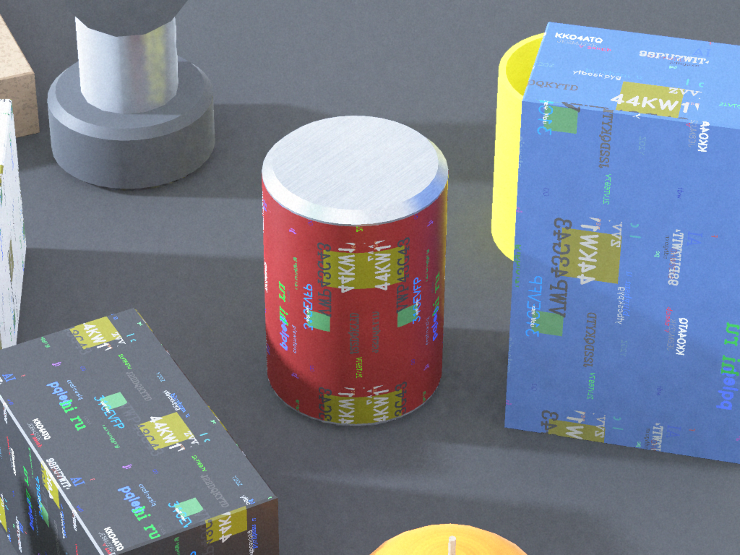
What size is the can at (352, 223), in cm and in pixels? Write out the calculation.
True size ≈ 12.7 cm
Edges: (347, 425), (356, 115)
Size in the image = √((356 - 347)² + (425 - 115)²) = 310 px
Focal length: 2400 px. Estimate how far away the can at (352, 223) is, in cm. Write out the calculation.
Depth = focal length · true size / size in the image = 2400 · 12.7 / 310 = 98.3 cm
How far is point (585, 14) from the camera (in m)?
1.255
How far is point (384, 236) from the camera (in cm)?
93.0
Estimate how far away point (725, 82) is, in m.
0.903
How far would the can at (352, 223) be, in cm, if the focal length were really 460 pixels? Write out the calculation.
Depth = focal length · true size / size in the image = 460 · 12.7 / 310 = 18.8 cm
